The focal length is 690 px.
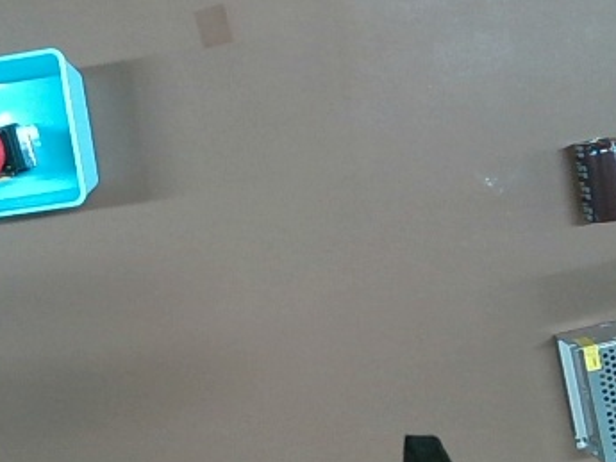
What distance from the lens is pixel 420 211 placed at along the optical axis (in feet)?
1.809

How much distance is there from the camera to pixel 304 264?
551 mm

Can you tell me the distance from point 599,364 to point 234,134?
322mm

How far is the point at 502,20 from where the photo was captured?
53.5 cm

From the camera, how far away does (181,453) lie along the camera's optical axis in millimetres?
565

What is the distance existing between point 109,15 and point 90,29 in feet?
0.062

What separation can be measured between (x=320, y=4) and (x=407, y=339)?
0.892ft

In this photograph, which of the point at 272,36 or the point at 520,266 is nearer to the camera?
the point at 272,36

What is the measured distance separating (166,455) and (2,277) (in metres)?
0.196

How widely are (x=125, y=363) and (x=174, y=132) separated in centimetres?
18.9

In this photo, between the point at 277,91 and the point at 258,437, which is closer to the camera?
the point at 277,91

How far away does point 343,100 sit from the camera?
0.535 meters

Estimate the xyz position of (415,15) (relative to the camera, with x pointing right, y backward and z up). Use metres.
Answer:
(0.081, -0.530, 0.166)

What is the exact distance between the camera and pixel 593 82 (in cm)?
54.7

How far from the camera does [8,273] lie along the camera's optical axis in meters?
0.535

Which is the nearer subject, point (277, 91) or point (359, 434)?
point (277, 91)

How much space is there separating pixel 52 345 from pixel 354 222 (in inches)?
10.26

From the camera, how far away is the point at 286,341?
559 millimetres

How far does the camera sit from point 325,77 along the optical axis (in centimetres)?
53.2

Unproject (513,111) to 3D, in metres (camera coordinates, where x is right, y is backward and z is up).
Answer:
(0.158, -0.545, 0.093)

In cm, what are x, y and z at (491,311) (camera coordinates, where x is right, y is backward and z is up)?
(14.4, -56.6, -6.3)
